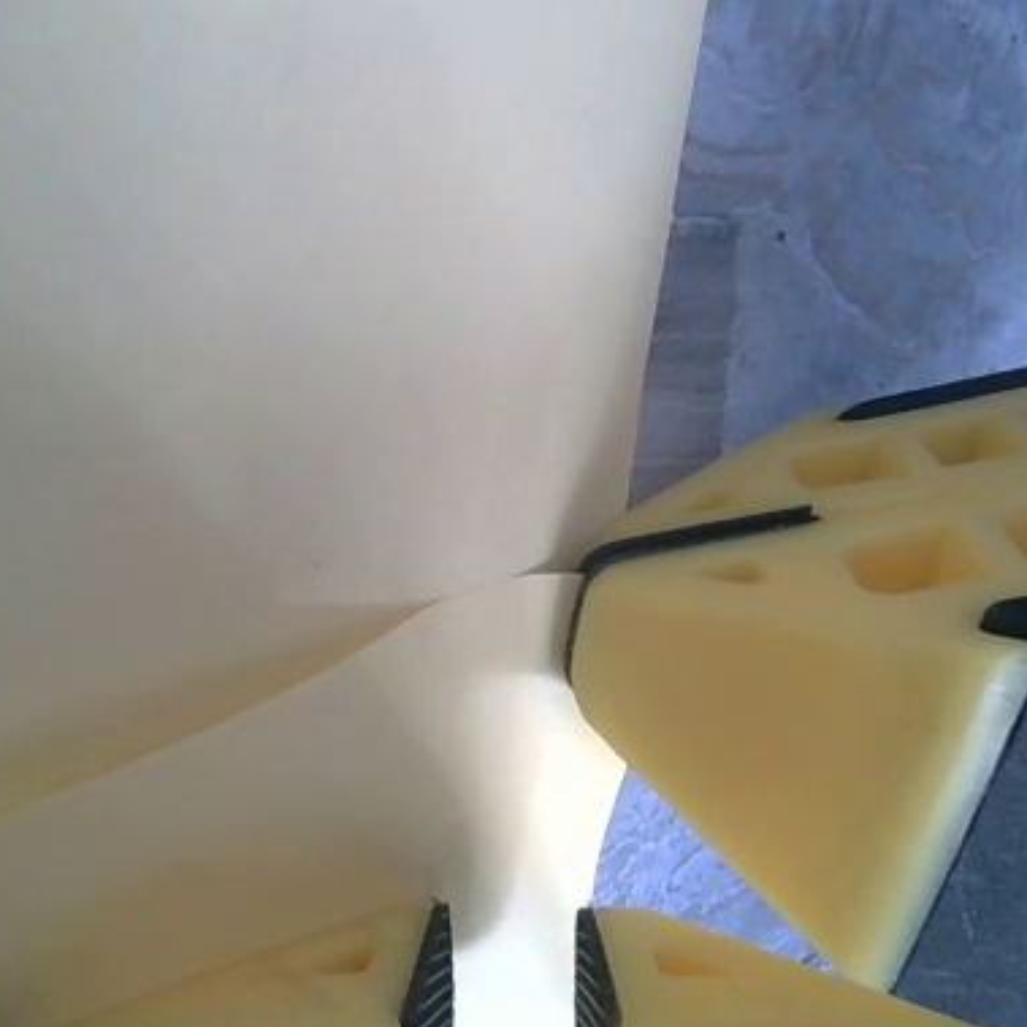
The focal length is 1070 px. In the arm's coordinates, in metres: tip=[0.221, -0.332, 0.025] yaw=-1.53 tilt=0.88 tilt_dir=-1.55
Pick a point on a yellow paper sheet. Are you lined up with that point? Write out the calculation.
Yellow paper sheet: at (139, 304)
Spot straight below the gripper: (406, 896)
Gap right in the picture ≈ -0.020 m
Gap up in the picture ≈ 0.060 m
Picture right, in the arm's axes = (cos(yaw), sin(yaw)) = (cos(-1.53), sin(-1.53)) = (0.041, -0.999)
Picture up, in the arm's axes = (-sin(yaw), cos(yaw)) = (0.999, 0.041)
Move = gap right · picture right + gap up · picture up = -0.020 · (0.041, -0.999) + 0.060 · (0.999, 0.041) = (0.059, 0.022) m
Target = tip + move = (0.221, -0.332) + (0.059, 0.022) = (0.280, -0.310) m
Length of the move = √(0.059² + 0.022²) = 0.063 m
Lined up (within 0.02 m)? 0.063 ≥ 0.02, so no
